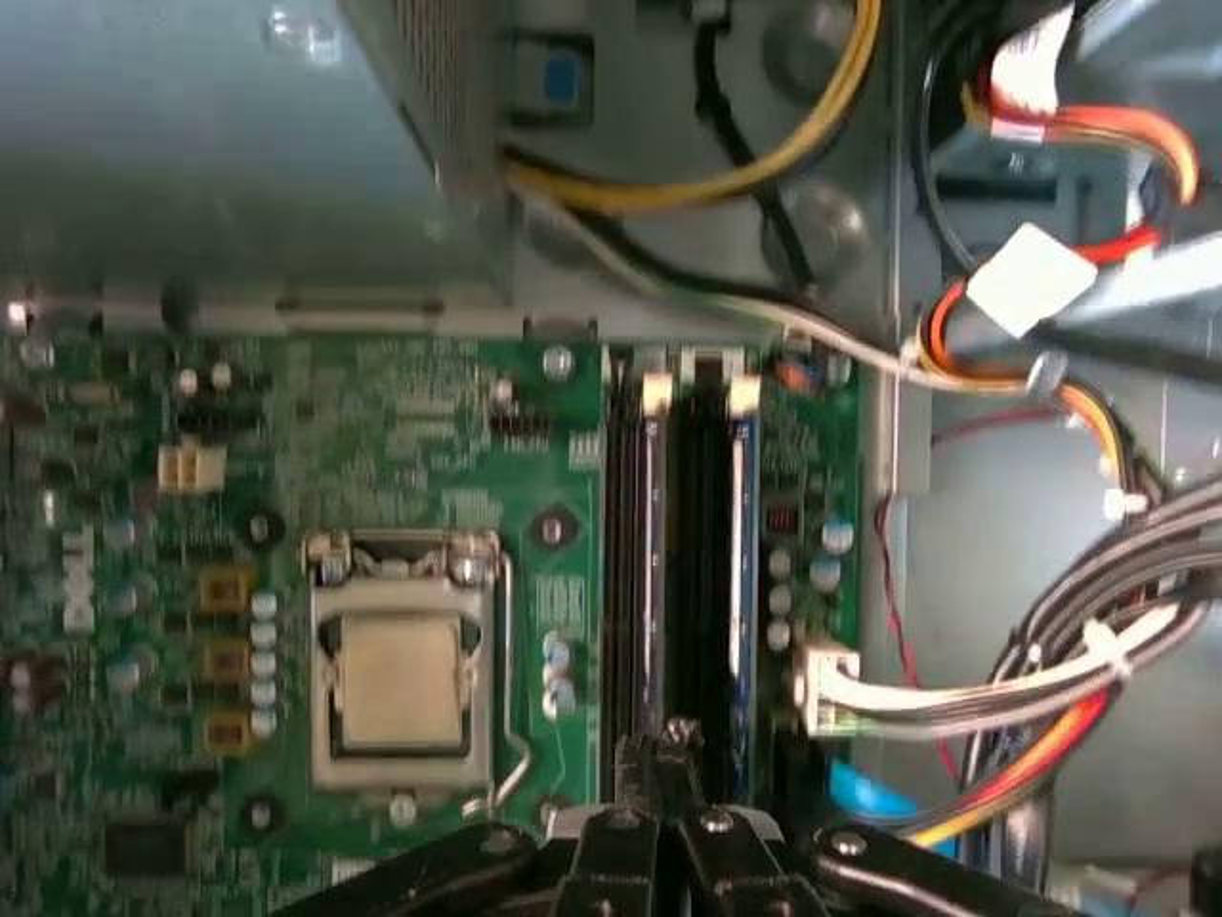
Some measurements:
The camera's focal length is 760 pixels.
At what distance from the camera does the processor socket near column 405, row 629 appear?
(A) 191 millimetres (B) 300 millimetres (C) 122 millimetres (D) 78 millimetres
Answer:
(A) 191 millimetres
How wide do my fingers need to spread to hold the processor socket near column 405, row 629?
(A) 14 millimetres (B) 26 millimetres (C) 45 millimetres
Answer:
(C) 45 millimetres
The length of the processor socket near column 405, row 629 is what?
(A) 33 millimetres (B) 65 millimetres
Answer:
(B) 65 millimetres
